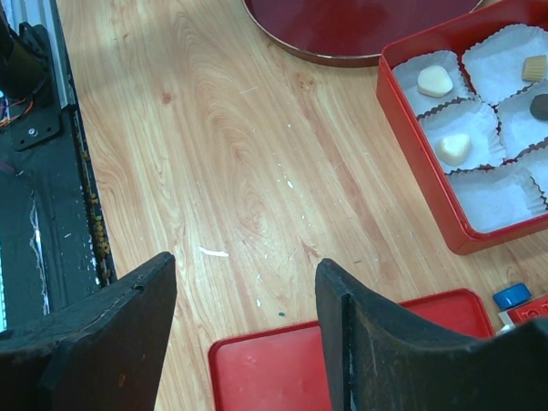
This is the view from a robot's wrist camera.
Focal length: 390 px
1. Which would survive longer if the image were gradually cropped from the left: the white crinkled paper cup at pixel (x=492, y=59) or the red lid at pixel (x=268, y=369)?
The white crinkled paper cup
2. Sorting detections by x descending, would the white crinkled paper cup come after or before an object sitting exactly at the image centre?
Before
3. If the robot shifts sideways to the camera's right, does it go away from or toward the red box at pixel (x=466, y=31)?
Toward
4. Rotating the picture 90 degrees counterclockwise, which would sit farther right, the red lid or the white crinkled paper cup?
The red lid
